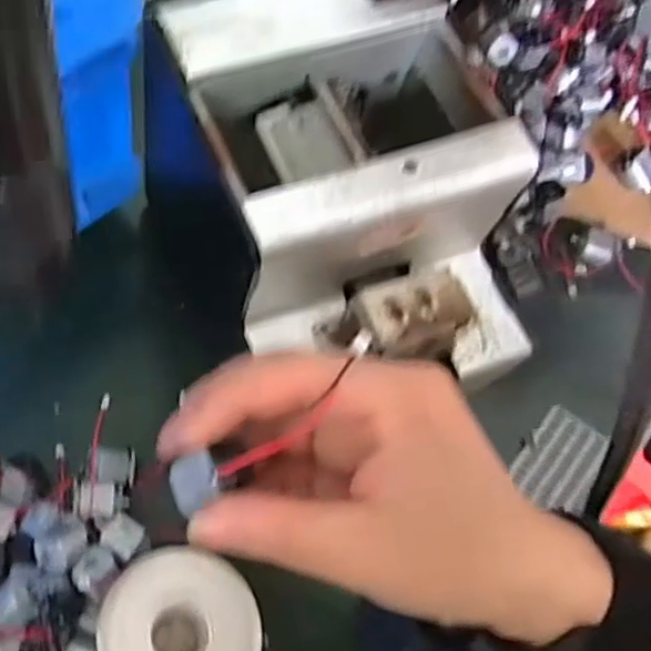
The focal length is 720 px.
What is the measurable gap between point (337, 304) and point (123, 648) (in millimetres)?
170

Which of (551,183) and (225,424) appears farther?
(551,183)

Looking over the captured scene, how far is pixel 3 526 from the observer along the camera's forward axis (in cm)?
31.9

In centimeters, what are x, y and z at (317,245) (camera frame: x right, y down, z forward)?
(-0.5, -3.0, 27.9)

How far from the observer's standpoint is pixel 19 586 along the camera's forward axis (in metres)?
0.292

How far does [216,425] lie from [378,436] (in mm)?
45

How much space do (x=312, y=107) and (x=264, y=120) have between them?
0.023 m

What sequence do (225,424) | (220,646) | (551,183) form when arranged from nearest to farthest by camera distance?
1. (225,424)
2. (220,646)
3. (551,183)

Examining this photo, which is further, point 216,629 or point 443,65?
point 443,65

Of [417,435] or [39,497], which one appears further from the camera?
[39,497]

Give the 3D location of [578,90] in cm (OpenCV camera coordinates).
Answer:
(16.0, -15.4, 51.7)

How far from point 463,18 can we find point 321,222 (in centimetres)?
31.9

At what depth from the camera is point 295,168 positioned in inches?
12.09

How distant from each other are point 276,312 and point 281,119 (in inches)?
3.29

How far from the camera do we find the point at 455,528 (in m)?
0.206

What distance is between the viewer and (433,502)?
0.205 meters

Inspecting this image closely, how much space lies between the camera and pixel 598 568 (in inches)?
9.09

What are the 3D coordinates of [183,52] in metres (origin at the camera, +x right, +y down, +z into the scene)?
(-0.058, -0.110, 0.288)

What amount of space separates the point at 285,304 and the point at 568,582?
159 mm

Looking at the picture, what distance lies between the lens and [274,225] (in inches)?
10.50

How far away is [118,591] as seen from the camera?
10.96 inches

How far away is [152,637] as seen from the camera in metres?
0.274

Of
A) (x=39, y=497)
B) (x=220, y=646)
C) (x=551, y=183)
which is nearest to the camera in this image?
(x=220, y=646)
